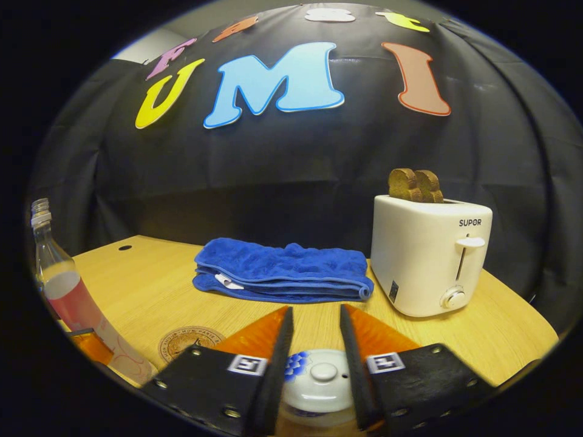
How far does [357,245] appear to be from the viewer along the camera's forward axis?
407 millimetres

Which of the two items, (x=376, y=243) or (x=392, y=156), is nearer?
(x=376, y=243)

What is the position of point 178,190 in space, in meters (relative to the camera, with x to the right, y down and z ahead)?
(-0.320, -0.089, 0.477)

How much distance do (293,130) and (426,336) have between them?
0.469m

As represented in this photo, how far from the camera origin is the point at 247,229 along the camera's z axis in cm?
45.6

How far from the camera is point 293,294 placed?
0.879 feet

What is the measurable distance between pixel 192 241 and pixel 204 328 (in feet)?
1.254

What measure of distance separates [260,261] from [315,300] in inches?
5.40

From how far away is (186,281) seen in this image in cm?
30.9

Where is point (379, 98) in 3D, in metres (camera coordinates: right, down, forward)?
(0.191, -0.319, 0.330)

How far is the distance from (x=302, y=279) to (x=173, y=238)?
0.473m

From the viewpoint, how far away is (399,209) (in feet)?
0.705

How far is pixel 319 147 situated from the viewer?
1.249 ft

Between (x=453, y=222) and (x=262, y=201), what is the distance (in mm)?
369

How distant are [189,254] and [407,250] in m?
0.480

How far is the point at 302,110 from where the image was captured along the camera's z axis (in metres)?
0.364

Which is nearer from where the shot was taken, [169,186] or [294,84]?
[294,84]

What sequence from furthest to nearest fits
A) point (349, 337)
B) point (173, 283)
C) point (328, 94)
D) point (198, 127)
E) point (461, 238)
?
point (198, 127) → point (328, 94) → point (173, 283) → point (461, 238) → point (349, 337)

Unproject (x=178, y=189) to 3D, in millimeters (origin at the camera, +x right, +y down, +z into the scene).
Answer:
(-320, -92, 476)

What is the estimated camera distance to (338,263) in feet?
1.126

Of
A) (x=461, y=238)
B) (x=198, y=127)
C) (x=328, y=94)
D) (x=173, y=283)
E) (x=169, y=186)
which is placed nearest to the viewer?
(x=461, y=238)

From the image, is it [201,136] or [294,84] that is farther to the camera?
[201,136]

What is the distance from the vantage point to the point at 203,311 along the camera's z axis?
224 mm
